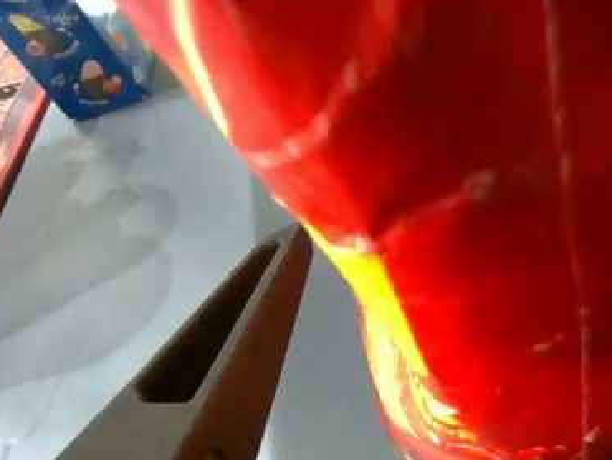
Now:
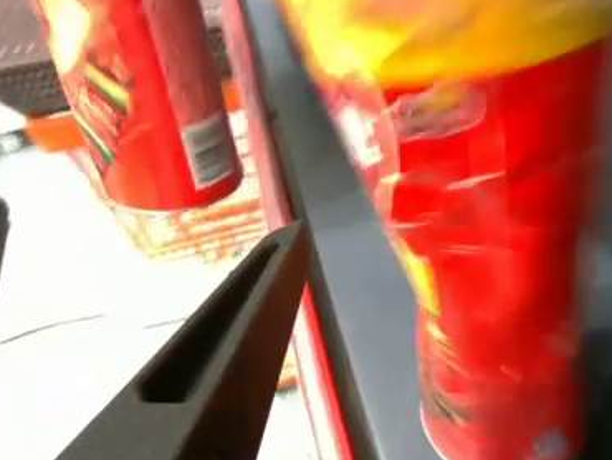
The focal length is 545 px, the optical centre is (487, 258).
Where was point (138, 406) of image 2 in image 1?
on the gripper
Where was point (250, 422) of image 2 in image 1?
on the gripper
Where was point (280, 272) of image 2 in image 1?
on the gripper
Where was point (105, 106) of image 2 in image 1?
out of view
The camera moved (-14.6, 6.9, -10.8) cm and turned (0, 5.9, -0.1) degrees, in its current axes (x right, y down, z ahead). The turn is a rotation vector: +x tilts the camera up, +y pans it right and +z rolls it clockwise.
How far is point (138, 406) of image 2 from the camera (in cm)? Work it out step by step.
Match in image 1: it moves with the camera, so can't triangulate
Estimated depth ≈ 7.6 cm
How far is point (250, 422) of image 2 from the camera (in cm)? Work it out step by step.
Match in image 1: it moves with the camera, so can't triangulate
Estimated depth ≈ 9.3 cm
